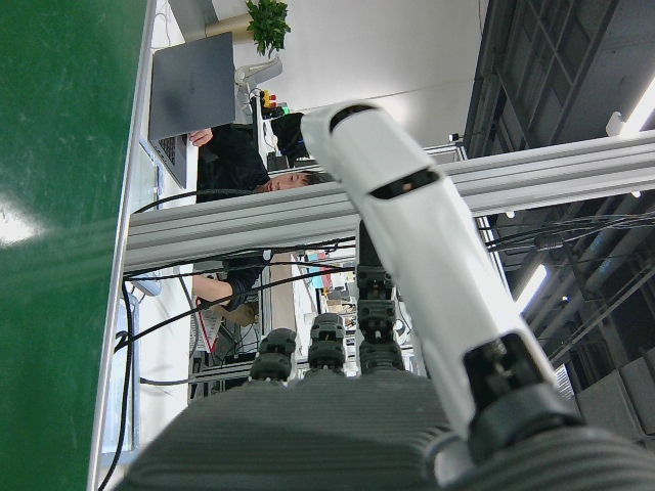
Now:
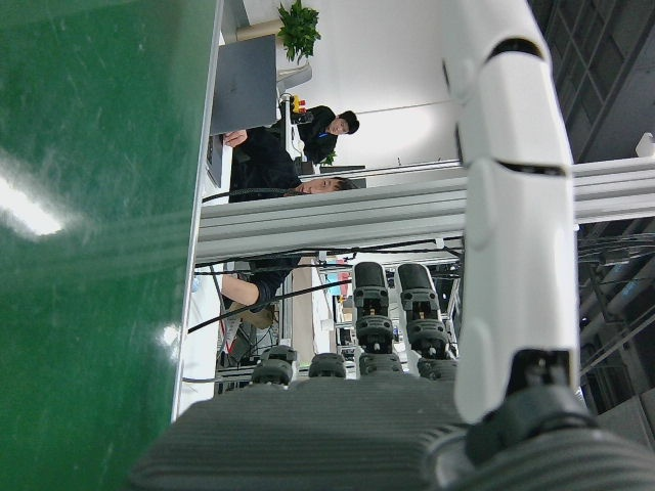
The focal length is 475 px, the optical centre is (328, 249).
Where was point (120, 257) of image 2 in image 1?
[23, 272]
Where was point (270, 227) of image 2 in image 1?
[215, 228]
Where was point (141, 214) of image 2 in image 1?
[50, 227]
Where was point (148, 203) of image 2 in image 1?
[60, 215]
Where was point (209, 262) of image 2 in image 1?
[156, 266]
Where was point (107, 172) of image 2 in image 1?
[5, 189]
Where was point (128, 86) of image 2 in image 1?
[29, 101]
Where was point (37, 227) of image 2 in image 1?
out of view
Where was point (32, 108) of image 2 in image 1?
out of view
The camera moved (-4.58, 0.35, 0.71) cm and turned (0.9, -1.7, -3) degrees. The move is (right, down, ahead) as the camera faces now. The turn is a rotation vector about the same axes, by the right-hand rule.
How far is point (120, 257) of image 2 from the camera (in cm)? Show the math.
Same point in image 1: (23, 272)
Lens distortion: small
With the camera's turn undone = (23, 272) rotated by (-0.9, 1.7, 3) degrees = (41, 264)
Disparity in x = 41 - 120 = -79 px
Pixels from centre = 41 - 328 = -287 px
Depth = (focal length * move right - pixels from centre * move ahead) / disparity = (475 * (-4.58) - (-287) * 0.71) / (-79) = (-2175.5 - (-203.77)) / (-79) = -1971.73 / (-79) = 25.0 cm
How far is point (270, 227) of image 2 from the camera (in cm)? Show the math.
Same point in image 1: (215, 228)
Lens distortion: small
With the camera's turn undone = (215, 228) rotated by (-0.9, 1.7, 3) degrees = (231, 230)
Disparity in x = 231 - 270 = -39 px
Pixels from centre = 231 - 328 = -97 px
Depth = (focal length * move right - pixels from centre * move ahead) / disparity = (475 * (-4.58) - (-97) * 0.71) / (-39) = (-2175.5 - (-68.87)) / (-39) = -2106.63 / (-39) = 54.0 cm
